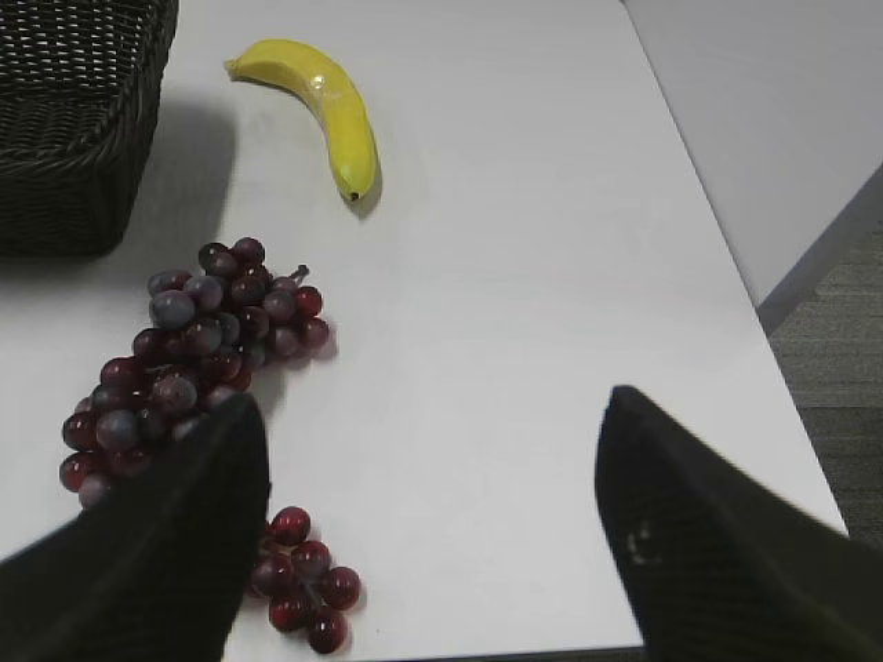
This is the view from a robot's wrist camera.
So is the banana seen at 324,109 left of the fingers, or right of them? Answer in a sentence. To center on the banana seen at 324,109, the arm must translate left.
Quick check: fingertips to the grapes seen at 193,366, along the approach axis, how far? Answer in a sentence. Depth-wise, along the approach, the grapes seen at 193,366 lies in front of the fingers by 185 mm.
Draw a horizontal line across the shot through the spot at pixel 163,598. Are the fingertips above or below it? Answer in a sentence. In the shot, the fingertips are above the spot at pixel 163,598.
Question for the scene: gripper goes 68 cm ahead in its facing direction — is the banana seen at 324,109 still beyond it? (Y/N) N
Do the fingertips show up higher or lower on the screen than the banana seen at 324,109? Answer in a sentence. The fingertips are lower in the picture.
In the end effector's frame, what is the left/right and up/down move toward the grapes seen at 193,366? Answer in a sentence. In the gripper's own frame, pointing the fingers straight at the grapes seen at 193,366 calls for a shift of 113 mm left and 86 mm down.
